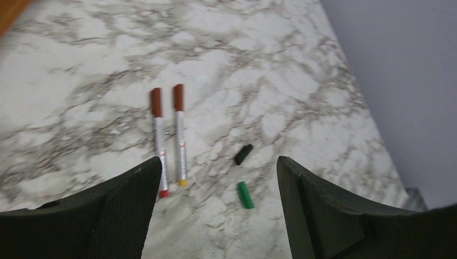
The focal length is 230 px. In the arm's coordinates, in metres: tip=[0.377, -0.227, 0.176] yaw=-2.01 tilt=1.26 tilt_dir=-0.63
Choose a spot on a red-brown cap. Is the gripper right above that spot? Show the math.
Red-brown cap: pixel (156, 93)
Where the gripper would land: (152, 186)
Offset right in the image ≈ -0.010 m
Offset up in the image ≈ 0.119 m
Image right, in the arm's axes = (cos(yaw), sin(yaw)) = (cos(-2.01), sin(-2.01)) = (-0.425, -0.905)
Image up, in the arm's axes = (-sin(yaw), cos(yaw)) = (0.905, -0.425)
Move = offset right · image right + offset up · image up = -0.010 · (-0.425, -0.905) + 0.119 · (0.905, -0.425) = (0.112, -0.042) m
Goal = tip + move = (0.377, -0.227) + (0.112, -0.042) = (0.489, -0.269) m
Distance to move = √(0.112² + (-0.042)²) = 0.120 m
Lined up (within 0.02 m)? 0.120 ≥ 0.02, so no
